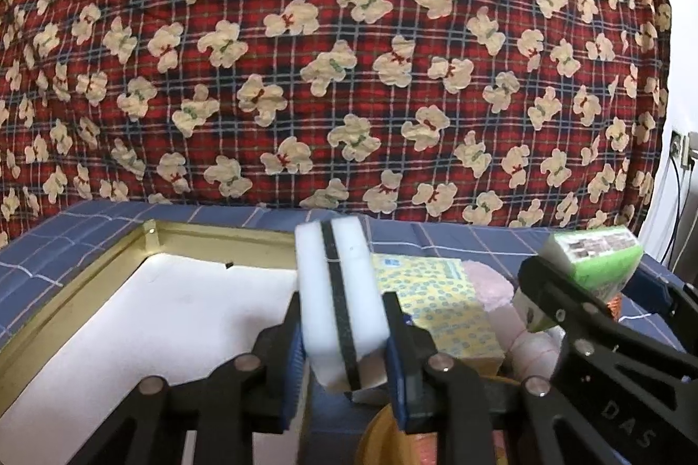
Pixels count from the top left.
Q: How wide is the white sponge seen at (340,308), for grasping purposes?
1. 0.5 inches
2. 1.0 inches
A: 2
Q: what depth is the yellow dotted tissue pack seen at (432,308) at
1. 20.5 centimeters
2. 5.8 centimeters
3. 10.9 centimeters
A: 1
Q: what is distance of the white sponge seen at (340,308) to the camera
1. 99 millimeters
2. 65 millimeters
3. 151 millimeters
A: 1
